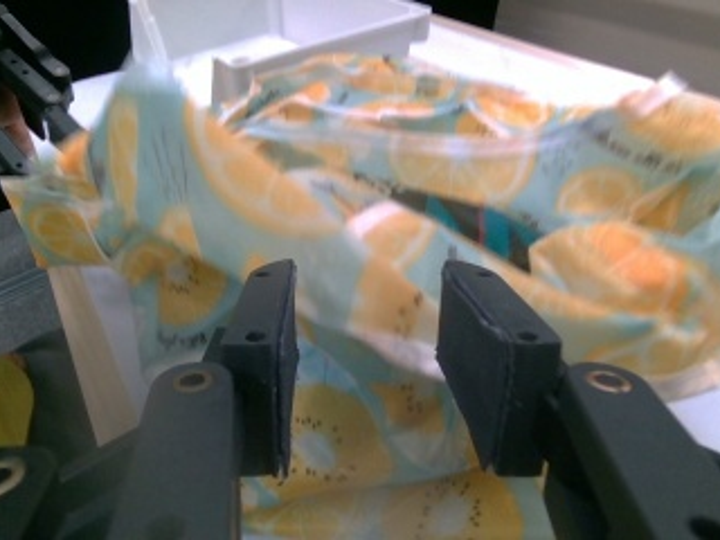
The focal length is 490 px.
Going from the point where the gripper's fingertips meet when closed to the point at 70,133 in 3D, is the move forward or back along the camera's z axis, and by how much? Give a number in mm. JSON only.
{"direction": "forward", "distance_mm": 143}

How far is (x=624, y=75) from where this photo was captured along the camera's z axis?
505 mm

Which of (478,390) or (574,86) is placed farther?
(574,86)

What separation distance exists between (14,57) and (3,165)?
70 millimetres

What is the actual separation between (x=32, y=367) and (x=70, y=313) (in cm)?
13.9

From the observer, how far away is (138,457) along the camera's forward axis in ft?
0.17

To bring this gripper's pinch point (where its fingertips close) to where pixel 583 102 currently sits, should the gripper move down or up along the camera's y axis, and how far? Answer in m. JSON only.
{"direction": "up", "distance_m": 0.163}

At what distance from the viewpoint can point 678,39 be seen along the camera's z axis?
1.38 m

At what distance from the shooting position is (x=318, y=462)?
168mm

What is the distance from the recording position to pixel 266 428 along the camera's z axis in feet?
0.25

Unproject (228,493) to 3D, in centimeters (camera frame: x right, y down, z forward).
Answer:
(-1.3, 2.3, 4.9)

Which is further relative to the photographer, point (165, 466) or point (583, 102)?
point (583, 102)

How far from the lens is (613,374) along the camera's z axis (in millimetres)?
72

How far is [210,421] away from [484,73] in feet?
1.75

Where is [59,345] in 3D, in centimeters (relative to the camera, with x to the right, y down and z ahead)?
(-26.3, 6.6, 40.7)

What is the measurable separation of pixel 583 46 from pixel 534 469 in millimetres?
1794

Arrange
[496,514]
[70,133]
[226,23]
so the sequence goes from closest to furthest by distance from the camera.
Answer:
[496,514] → [70,133] → [226,23]

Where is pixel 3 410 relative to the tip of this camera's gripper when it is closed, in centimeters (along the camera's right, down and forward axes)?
(-26.3, 9.5, 22.5)

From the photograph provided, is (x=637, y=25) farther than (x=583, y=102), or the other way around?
(x=637, y=25)

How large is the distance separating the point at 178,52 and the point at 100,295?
406mm

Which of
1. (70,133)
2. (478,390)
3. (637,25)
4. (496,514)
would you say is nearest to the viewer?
(478,390)

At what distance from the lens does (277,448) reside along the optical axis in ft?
0.25

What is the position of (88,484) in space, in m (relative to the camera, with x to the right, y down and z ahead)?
(-0.034, 0.027, 0.058)

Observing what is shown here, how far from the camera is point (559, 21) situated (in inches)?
62.62

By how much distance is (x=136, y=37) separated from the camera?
0.53 m

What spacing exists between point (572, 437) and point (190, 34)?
25.49 inches

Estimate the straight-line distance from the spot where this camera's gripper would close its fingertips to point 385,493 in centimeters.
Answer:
9.6
